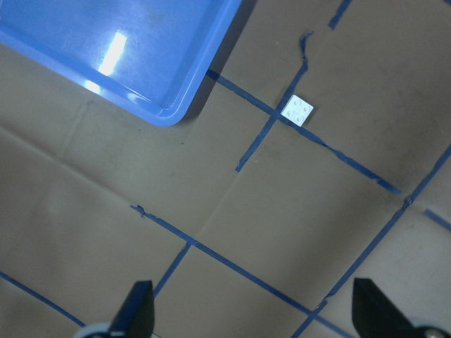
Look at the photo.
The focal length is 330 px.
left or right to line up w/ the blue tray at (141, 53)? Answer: Easy: left.
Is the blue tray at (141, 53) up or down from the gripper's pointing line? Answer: It's up in the gripper's frame.
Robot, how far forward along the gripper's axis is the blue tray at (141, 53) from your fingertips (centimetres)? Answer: 32.5 centimetres ahead.
